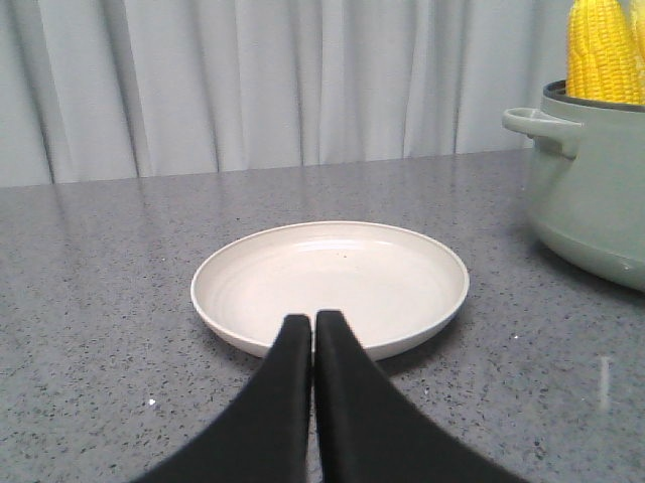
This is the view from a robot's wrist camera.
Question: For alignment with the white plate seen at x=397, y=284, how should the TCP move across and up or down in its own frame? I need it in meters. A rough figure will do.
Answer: Move 0.07 meters to the right and 0.11 meters down.

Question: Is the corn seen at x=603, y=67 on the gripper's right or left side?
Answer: It's right for the corn seen at x=603, y=67.

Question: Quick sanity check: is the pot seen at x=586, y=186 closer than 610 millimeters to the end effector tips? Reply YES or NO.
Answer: YES.

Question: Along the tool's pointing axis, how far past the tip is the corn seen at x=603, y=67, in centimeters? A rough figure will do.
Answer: About 29 centimeters along the axis.

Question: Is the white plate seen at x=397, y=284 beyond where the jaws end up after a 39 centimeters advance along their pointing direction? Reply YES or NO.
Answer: NO.

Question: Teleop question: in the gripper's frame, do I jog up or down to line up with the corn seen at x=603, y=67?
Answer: For pointing at the corn seen at x=603, y=67, the required vertical shift in the gripper's own frame is up.

